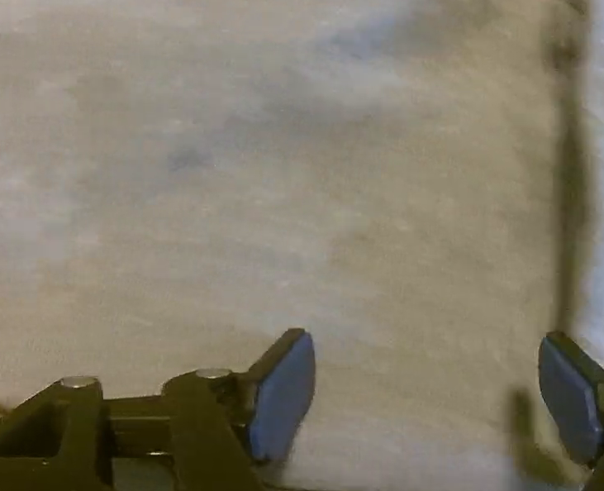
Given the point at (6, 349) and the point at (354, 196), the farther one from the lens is the point at (354, 196).
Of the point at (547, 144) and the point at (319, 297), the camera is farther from the point at (547, 144).
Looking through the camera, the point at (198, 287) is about 7 in away.
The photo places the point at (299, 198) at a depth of 8 in.
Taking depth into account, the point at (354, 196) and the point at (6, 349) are 5 in apart.
